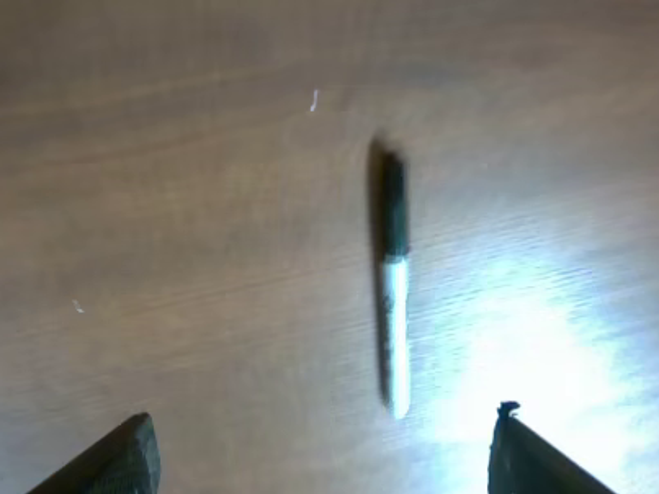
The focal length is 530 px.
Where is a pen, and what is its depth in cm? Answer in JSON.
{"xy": [393, 174], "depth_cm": 24.7}
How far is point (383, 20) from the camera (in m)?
0.230
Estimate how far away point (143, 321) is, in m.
0.248
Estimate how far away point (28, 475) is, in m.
0.260
